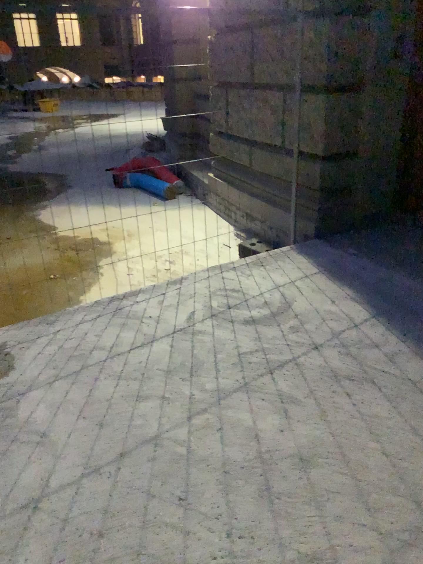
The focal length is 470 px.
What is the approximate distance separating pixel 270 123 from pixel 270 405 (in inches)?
104

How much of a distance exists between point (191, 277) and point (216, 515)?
192 centimetres

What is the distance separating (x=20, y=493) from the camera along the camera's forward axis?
5.76 ft

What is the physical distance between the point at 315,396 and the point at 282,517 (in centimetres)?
65

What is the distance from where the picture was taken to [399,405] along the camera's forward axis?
2.05m

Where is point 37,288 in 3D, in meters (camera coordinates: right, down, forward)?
(-1.41, 0.10, 3.82)

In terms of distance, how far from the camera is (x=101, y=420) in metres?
2.08

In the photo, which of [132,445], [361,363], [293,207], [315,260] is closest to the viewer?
[132,445]

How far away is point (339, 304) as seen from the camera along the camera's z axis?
9.48 ft

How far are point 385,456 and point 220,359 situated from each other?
0.93 meters

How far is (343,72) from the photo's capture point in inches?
139

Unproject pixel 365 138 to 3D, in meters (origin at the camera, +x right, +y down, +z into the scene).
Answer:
(1.25, -1.10, 3.77)

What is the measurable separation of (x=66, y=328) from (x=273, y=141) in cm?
229

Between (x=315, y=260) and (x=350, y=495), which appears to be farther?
(x=315, y=260)

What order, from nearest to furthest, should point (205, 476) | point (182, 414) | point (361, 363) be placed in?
point (205, 476) < point (182, 414) < point (361, 363)

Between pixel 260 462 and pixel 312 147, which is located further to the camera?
pixel 312 147

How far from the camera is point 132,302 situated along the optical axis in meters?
3.06

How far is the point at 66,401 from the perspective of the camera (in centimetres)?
221

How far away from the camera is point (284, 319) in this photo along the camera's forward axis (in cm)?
277

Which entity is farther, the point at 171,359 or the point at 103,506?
the point at 171,359

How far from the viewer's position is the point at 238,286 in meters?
3.19

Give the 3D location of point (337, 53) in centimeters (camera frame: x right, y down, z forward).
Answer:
(93, -165, 346)

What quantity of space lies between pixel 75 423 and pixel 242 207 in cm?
212
